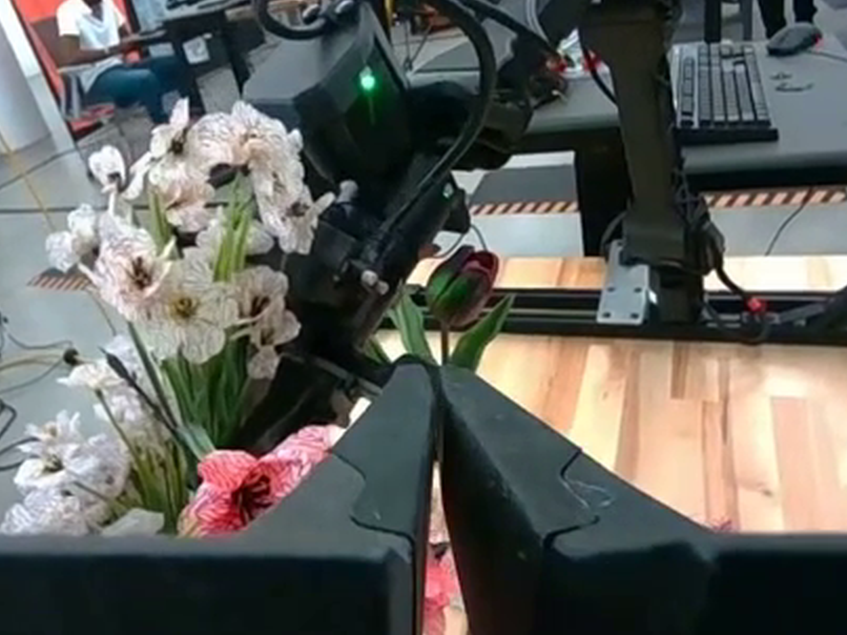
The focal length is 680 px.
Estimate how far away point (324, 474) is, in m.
0.07
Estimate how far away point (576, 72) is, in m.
1.17
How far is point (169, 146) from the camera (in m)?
0.24
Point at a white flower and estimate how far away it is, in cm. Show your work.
Position in the image: (194, 314)
Opposite edges: (173, 354), (211, 277)
Apparent size = √((211 - 173)² + (354 - 277)²) = 86 px
True size ≈ 3.2 cm
Distance = focal length × true size / apparent size = 680 × 3.2 / 86 = 25.3 cm
